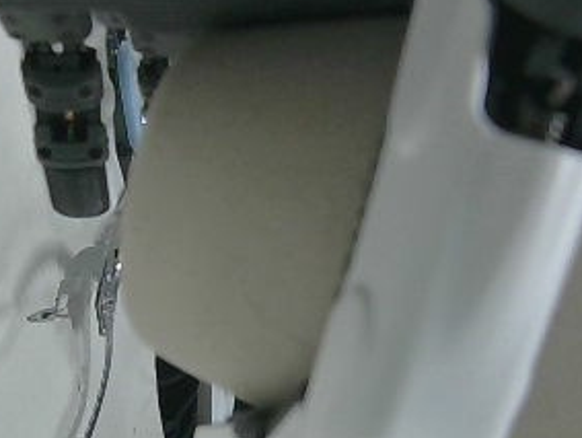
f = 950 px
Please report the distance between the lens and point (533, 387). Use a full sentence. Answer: From the viewpoint of this photo, point (533, 387) is 9.3 cm away.
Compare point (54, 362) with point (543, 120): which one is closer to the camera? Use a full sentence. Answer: Of point (543, 120) and point (54, 362), the one nearer the lens is point (543, 120).
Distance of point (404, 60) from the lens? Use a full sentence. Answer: The distance from the camera to point (404, 60) comes out to 8.3 cm.
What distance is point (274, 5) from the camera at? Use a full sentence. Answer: The estimated depth of point (274, 5) from the camera is 9.3 cm.
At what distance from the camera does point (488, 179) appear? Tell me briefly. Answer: The scene depth at point (488, 179) is 7.7 cm.
